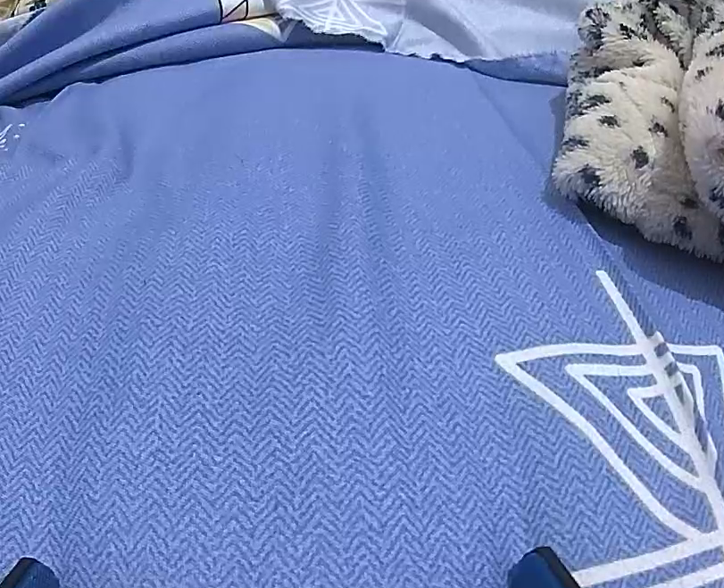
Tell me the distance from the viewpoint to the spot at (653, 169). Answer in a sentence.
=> The distance from the camera to the spot at (653, 169) comes out to 7.5 in.
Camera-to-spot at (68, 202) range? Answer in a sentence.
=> Measured from the camera, the spot at (68, 202) is 7.2 in away.
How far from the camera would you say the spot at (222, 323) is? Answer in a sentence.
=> The camera is separated from the spot at (222, 323) by 5.5 in.
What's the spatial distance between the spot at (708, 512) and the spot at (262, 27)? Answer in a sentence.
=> The 3D distance between the spot at (708, 512) and the spot at (262, 27) comes to 15.1 in.
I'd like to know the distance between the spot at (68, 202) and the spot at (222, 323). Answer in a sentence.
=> From the spot at (68, 202) to the spot at (222, 323) it is 3.7 in.
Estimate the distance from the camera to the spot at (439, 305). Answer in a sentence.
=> In this image, the depth of the spot at (439, 305) is roughly 6.2 in.
